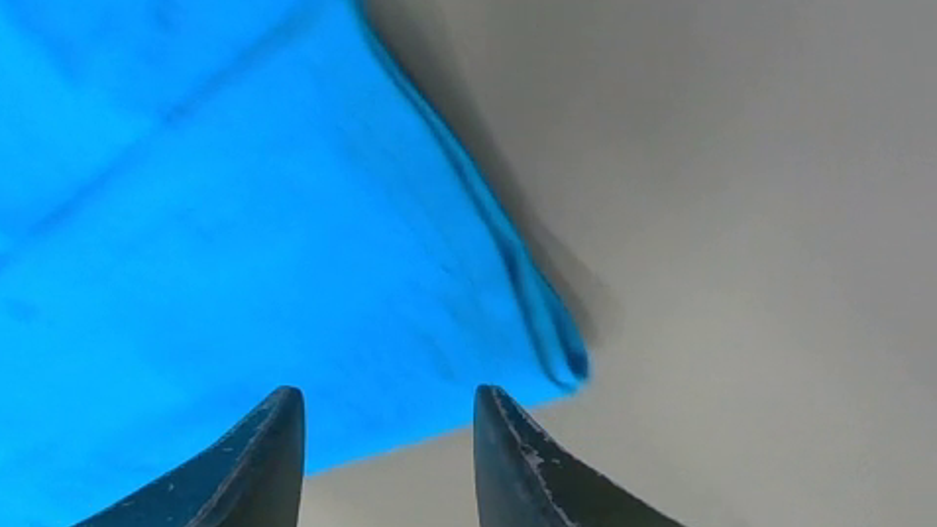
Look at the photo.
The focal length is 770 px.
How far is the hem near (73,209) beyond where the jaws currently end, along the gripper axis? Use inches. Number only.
3.4
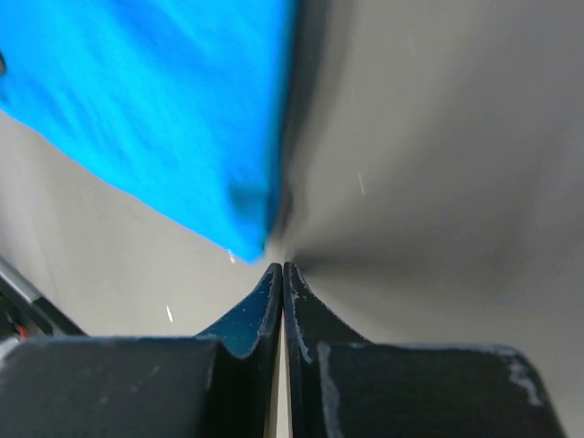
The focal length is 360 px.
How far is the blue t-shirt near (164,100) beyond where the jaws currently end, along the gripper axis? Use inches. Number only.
2.0
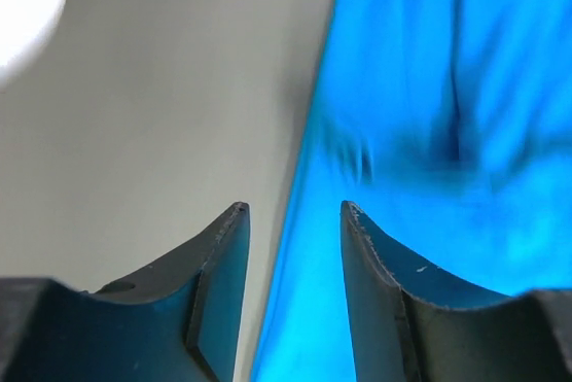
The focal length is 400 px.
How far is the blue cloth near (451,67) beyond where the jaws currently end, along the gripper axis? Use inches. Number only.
4.2
